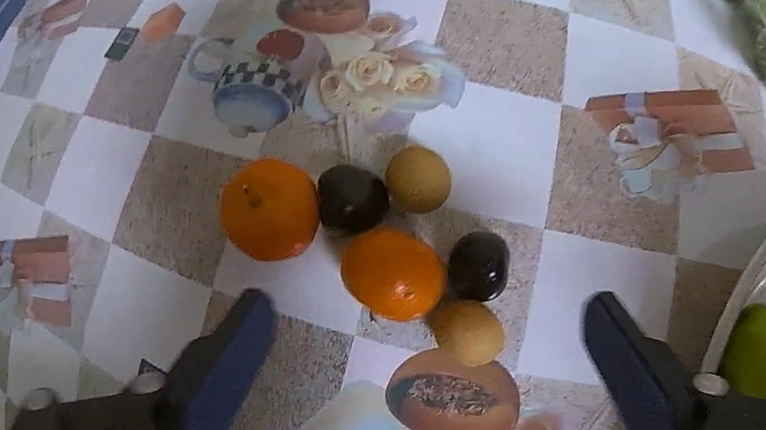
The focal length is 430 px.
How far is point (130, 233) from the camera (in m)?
0.17
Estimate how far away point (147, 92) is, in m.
0.20
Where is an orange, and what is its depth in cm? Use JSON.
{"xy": [269, 206], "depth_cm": 14.8}
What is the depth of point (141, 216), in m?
0.18
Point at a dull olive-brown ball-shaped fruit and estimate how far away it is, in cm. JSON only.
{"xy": [418, 180], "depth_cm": 16.5}
